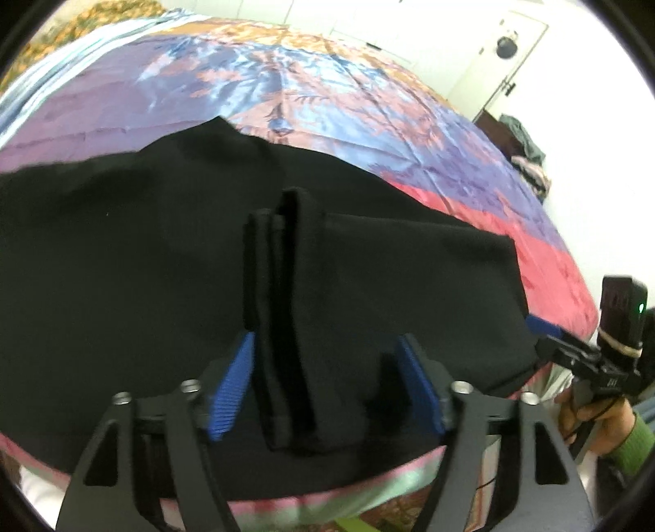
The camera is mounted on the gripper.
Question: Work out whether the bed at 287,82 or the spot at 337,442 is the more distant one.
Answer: the bed at 287,82

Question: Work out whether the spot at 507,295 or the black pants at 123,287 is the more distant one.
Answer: the spot at 507,295

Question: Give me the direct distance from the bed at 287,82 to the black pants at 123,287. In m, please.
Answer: 0.391 m

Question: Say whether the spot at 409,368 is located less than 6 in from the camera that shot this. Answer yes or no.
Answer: yes

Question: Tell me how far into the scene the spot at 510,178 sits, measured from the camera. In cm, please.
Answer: 51.3 cm

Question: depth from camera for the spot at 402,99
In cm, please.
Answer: 48.1 cm

